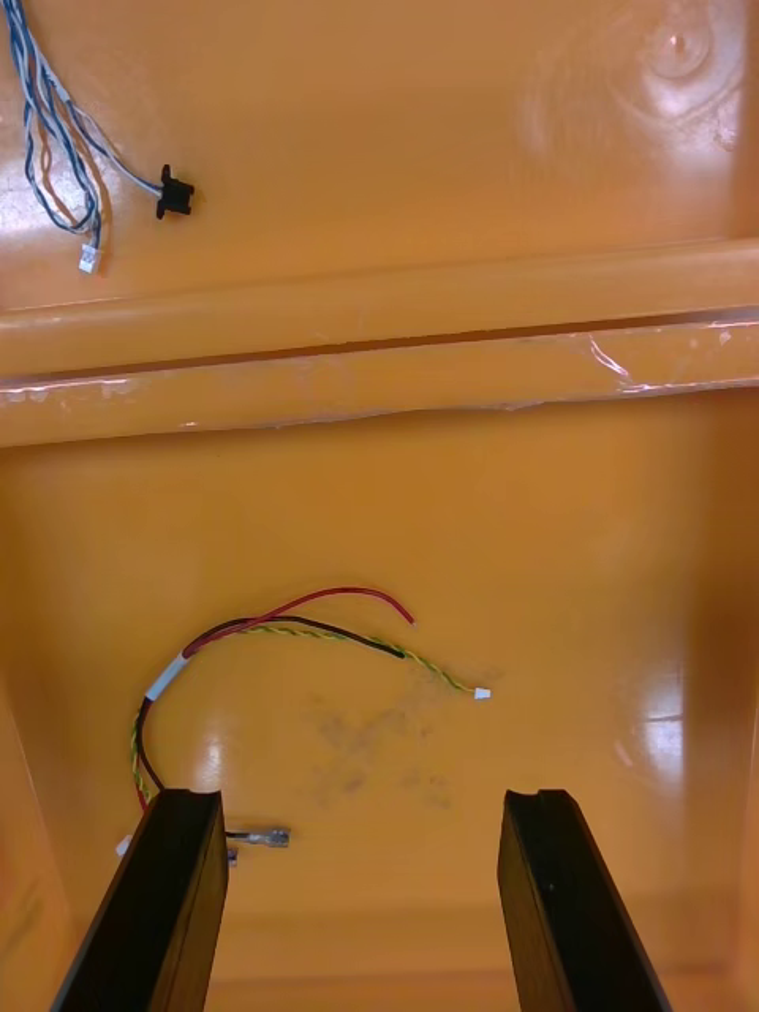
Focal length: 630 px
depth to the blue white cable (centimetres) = 18.9
